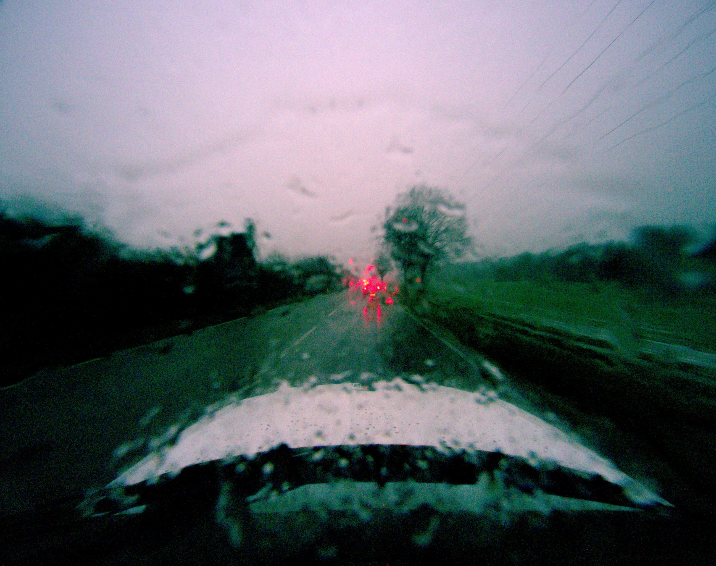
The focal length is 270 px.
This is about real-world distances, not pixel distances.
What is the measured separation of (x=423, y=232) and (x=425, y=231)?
30 cm

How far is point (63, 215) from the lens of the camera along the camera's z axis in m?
9.65

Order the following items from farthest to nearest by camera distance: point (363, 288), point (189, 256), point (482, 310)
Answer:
point (189, 256) > point (482, 310) > point (363, 288)

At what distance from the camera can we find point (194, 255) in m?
30.4

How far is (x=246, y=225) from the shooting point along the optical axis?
707 inches

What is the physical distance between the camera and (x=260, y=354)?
591cm

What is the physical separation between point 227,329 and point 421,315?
26.1 ft

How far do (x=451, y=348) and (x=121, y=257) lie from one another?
17.9 m

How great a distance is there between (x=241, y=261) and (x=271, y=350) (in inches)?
543

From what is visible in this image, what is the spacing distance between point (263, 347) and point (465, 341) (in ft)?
16.8

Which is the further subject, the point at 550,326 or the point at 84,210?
the point at 550,326

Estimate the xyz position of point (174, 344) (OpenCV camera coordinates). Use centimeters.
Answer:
(-480, 159, 683)

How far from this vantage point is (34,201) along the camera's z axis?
9.31 meters

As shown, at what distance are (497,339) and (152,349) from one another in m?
8.47

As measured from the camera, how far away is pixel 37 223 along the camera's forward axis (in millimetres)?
10823

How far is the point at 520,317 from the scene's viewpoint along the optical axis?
23.2m

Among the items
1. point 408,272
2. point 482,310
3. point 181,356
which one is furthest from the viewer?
point 408,272

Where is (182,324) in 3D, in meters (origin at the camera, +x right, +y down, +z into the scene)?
(-6.67, 1.58, 9.90)

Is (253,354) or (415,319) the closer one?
(253,354)

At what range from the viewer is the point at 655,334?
1484 cm

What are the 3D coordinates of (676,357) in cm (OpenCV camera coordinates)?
(1282, 306, 1095)

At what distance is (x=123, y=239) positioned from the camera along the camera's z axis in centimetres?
1049
